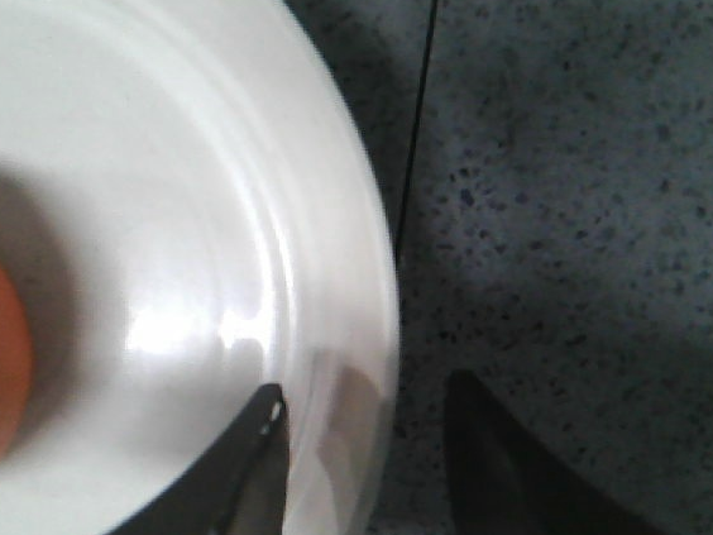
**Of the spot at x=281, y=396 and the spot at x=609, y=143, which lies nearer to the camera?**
Pretty sure it's the spot at x=281, y=396.

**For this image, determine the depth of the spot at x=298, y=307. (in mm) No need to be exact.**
Approximately 138 mm.

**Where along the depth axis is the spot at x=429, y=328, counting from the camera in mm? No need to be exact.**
About 142 mm.

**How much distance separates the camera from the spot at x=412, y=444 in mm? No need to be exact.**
Maybe 144 mm.

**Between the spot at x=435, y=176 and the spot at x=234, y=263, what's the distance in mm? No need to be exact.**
Roughly 50 mm in a straight line.

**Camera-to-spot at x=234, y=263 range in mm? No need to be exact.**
143 mm from the camera.

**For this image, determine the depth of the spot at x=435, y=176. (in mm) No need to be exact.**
I'd say 139 mm.

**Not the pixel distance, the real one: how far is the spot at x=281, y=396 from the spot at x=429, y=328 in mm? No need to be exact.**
approx 44 mm

